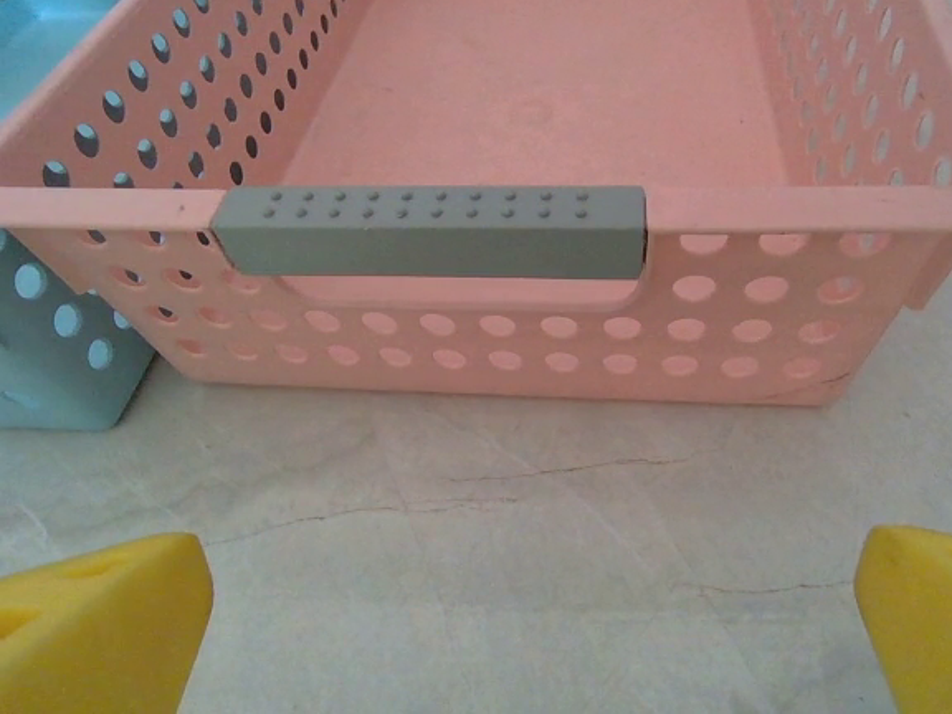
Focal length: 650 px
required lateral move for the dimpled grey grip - Left
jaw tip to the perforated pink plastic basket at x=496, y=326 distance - 67mm
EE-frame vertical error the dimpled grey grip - Up by 36mm
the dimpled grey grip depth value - 114mm
